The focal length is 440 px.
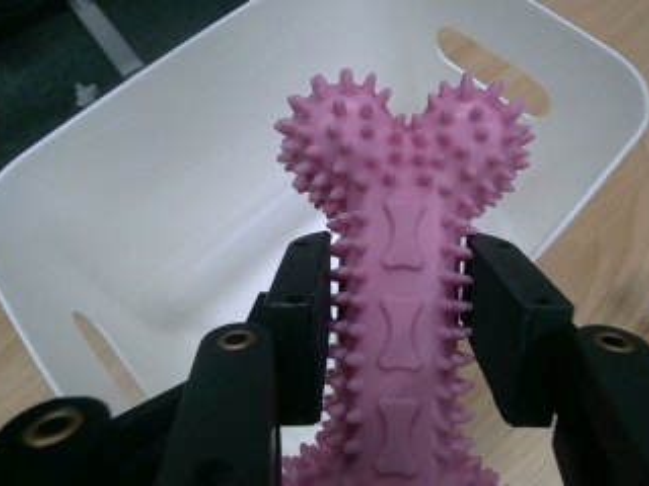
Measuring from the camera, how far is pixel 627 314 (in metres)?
0.283

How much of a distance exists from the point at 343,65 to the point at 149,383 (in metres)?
0.223

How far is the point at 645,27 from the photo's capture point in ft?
1.256

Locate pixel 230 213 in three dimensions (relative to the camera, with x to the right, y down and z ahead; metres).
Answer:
(-0.066, -0.021, 0.319)

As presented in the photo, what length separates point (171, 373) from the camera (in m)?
0.262

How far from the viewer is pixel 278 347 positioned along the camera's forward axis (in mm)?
74

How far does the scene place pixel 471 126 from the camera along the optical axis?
7.8 cm

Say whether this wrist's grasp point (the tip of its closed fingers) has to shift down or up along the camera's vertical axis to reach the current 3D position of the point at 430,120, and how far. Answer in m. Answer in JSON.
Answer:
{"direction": "up", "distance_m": 0.030}

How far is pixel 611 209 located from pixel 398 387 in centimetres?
31.9

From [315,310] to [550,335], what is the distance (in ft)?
0.128

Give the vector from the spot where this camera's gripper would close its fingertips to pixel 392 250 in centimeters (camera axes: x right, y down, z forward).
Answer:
(-0.6, -0.6, -3.6)

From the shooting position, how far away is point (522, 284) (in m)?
0.075

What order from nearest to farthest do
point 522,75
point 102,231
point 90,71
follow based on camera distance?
point 102,231 < point 522,75 < point 90,71

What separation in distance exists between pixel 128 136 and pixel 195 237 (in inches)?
3.94

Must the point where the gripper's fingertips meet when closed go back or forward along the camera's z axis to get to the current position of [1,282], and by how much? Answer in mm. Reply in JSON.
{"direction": "forward", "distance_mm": 60}

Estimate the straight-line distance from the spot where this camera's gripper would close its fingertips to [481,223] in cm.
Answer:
22.9

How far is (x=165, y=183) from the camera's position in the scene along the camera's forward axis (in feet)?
0.856

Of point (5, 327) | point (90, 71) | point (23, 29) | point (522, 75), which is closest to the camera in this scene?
point (5, 327)

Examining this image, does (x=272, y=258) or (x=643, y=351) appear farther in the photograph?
(x=272, y=258)

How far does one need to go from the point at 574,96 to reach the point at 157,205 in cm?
23.9

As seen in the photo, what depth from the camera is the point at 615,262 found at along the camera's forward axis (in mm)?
299

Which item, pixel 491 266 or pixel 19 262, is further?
pixel 19 262

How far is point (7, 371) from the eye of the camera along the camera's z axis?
1.035 ft

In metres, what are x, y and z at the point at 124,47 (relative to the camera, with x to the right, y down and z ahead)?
(-0.587, -0.579, 1.338)

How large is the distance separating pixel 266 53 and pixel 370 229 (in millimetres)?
204

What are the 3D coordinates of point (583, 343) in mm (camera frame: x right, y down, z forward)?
(40, 15, 65)

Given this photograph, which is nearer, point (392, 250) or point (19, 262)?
point (392, 250)
